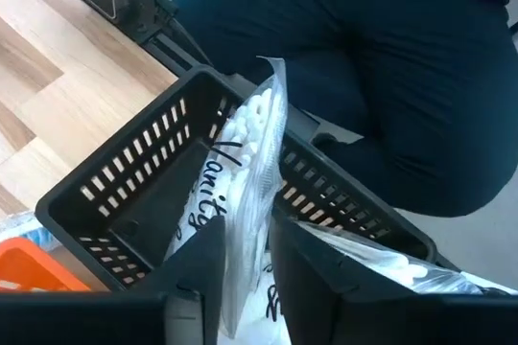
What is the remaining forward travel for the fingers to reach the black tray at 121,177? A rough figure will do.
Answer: 6 cm.
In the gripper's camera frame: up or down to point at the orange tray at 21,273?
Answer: Down.
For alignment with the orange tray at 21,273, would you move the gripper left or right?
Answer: Left.
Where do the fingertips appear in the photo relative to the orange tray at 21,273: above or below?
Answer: Above.
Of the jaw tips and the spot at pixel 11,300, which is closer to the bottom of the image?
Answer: The spot at pixel 11,300.
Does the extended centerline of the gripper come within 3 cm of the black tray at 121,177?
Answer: Nope.
